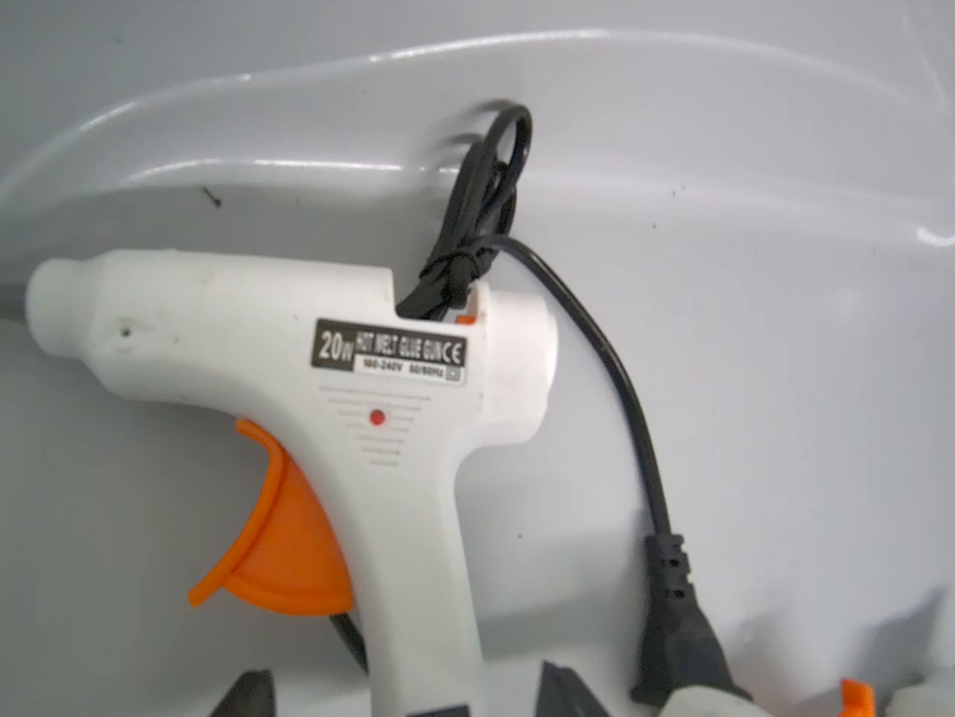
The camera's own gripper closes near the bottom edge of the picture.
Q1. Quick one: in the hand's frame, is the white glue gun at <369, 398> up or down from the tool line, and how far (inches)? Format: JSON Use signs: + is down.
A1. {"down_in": -1.8}

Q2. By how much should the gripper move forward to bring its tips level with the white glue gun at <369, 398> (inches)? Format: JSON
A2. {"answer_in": 0.9}

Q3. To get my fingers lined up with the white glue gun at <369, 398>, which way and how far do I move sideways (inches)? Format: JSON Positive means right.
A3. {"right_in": -0.3}

